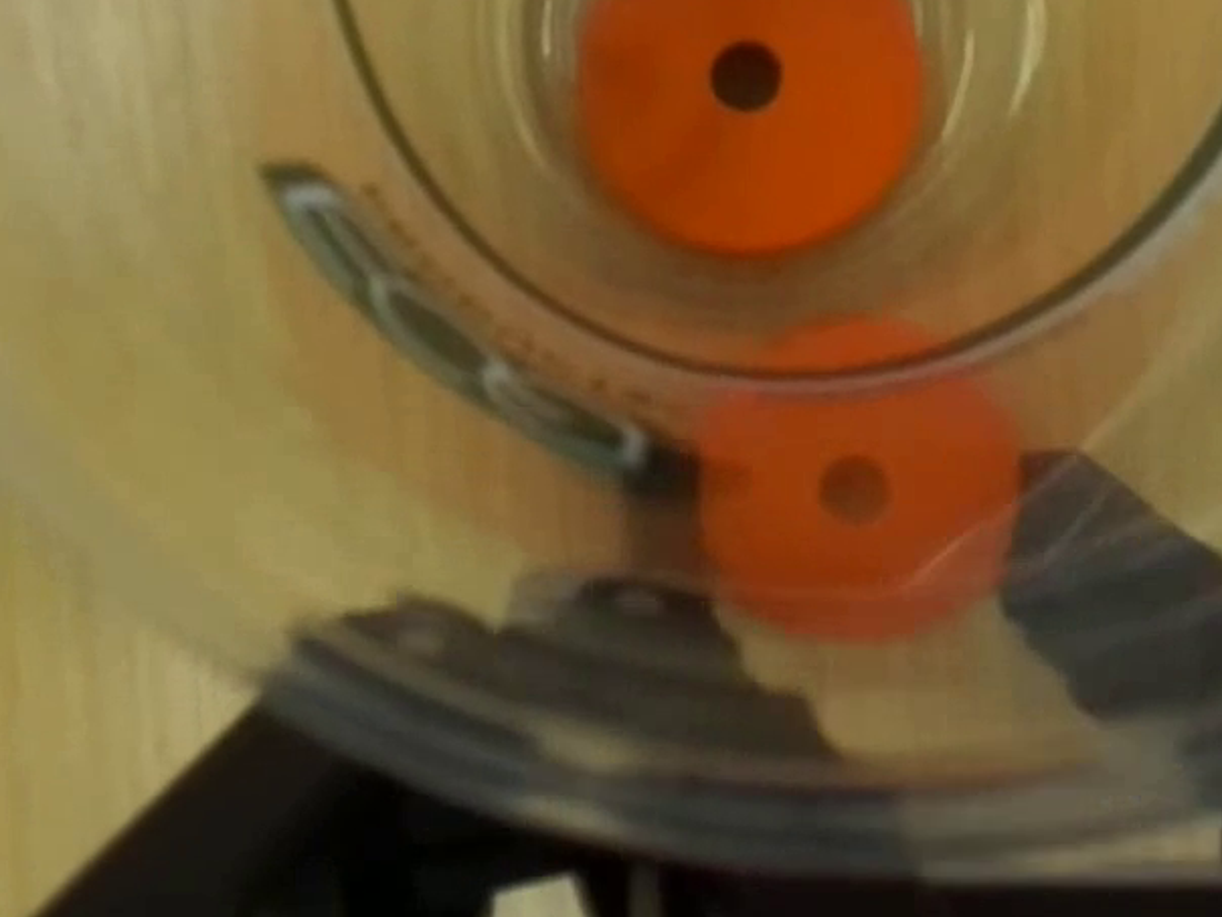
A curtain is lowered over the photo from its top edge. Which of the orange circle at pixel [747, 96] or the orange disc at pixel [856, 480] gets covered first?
The orange circle.
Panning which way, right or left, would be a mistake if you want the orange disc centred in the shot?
Left.
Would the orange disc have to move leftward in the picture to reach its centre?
Yes.
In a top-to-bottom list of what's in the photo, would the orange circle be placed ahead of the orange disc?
Yes.
